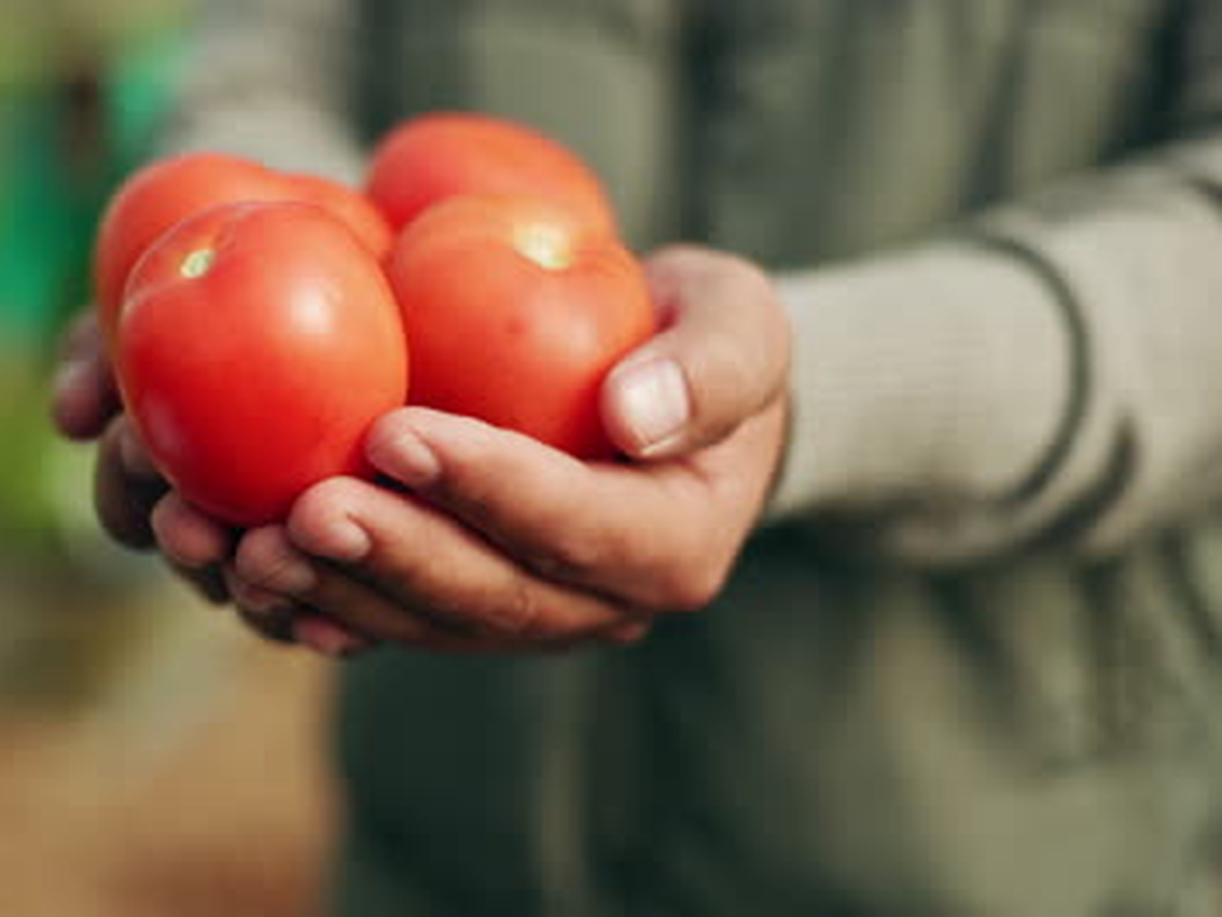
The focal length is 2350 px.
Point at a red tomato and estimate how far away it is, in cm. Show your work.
Location: (258, 356)
Opposite edges: (230, 522), (286, 206)
Size in the image = sqrt((286 - 230)^2 + (522 - 206)^2) = 321 px
Actual size: about 7.3 cm
Depth = focal length * actual size / size in the image = 2350 * 7.3 / 321 = 53.4 cm
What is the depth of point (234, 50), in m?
0.766
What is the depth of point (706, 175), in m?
0.697
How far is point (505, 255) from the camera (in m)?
0.557
